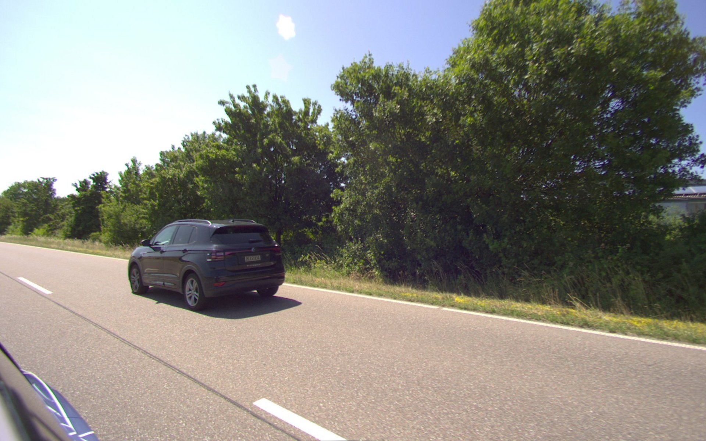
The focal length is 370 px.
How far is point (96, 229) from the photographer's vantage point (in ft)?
118

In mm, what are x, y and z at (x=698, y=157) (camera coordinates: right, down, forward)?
(8106, -1378, 8476)

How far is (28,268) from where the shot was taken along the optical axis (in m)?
14.0

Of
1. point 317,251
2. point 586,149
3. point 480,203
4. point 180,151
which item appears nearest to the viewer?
point 317,251

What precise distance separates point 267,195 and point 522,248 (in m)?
9.90

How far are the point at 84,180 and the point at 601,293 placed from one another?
4389cm

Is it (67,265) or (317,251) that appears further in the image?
(67,265)

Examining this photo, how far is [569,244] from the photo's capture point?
837 cm

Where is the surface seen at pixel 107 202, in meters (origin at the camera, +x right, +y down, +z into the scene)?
(-20.46, -1.39, 31.20)

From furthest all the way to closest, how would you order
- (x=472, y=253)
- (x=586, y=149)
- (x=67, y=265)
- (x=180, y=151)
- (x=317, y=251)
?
(x=180, y=151), (x=67, y=265), (x=472, y=253), (x=586, y=149), (x=317, y=251)

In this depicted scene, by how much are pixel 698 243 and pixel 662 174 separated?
1934mm

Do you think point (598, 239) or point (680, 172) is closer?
point (680, 172)

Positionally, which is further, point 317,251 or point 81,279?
point 81,279

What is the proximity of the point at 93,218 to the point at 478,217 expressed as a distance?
38.7m

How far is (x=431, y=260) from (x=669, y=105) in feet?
18.7

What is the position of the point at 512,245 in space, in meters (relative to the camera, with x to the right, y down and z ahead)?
(3.96, 0.62, 8.82)

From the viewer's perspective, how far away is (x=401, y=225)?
1124 centimetres

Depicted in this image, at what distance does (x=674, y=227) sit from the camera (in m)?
7.65

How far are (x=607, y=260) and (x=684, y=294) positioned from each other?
1.36 m

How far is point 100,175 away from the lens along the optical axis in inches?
1489

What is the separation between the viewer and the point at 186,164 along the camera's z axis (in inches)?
964

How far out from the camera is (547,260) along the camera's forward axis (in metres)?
8.64

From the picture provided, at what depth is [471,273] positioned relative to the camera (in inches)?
387
